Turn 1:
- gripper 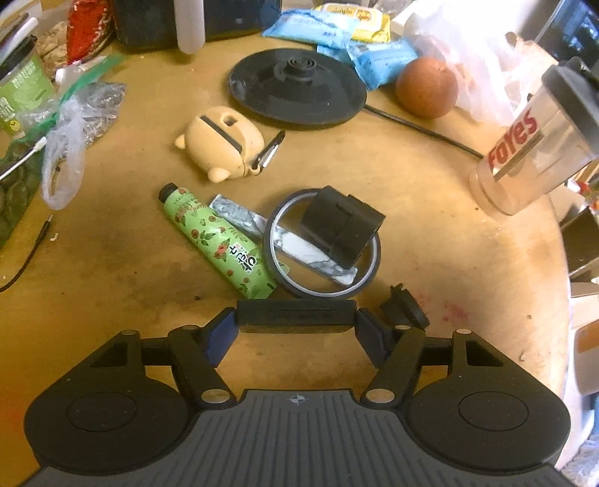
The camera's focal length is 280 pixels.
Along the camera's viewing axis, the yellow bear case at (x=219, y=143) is 18.8 cm out.
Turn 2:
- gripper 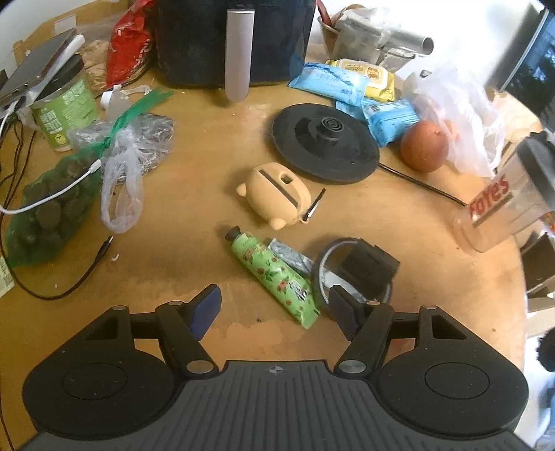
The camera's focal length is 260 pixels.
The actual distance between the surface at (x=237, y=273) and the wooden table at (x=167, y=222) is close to 9.2 cm.
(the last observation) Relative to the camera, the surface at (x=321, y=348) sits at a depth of 21.6 cm.
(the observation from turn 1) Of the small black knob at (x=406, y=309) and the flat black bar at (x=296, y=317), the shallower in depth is the flat black bar.
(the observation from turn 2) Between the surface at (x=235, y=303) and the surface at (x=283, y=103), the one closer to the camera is the surface at (x=235, y=303).
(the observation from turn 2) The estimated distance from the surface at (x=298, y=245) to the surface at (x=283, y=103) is 24.1 cm.
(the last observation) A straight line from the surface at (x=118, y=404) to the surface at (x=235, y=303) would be 18.5 cm long.
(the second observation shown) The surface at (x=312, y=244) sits 26.3 cm from the camera.
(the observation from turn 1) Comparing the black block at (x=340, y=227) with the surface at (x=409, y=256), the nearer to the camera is the black block at (x=340, y=227).
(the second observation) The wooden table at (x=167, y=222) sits 25.2 cm from the camera.
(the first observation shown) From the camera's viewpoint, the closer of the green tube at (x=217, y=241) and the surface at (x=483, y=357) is the surface at (x=483, y=357).
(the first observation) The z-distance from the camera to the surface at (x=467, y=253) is 23.1 cm.
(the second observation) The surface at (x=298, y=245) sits 26.0 cm from the camera.
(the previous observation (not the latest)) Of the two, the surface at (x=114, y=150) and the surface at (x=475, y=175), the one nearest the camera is the surface at (x=114, y=150).
